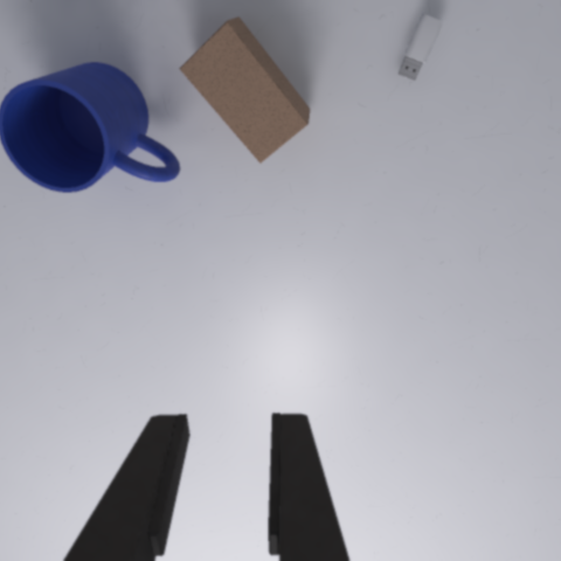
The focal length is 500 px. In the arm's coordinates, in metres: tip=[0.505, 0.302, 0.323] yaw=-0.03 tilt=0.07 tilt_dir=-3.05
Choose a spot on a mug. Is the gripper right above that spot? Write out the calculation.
Mug: at (71, 133)
Going straight down, the gripper lands at: (295, 123)
Gap right in the image ≈ -0.167 m
Gap up in the image ≈ -0.018 m
Image right, in the arm's axes = (cos(yaw), sin(yaw)) = (cos(-0.03), sin(-0.03)) = (1.000, -0.030)
Image up, in the arm's axes = (-sin(yaw), cos(yaw)) = (0.030, 1.000)
Move = gap right × image right + gap up × image up = -0.167 × (1.000, -0.030) + (-0.018) × (0.030, 1.000) = (-0.168, -0.013) m
New position = tip + move = (0.505, 0.302) + (-0.168, -0.013) = (0.337, 0.289) m
Distance to move = √((-0.168)² + (-0.013)²) = 0.169 m
Lined up (within 0.02 m)? 0.169 ≥ 0.02, so no
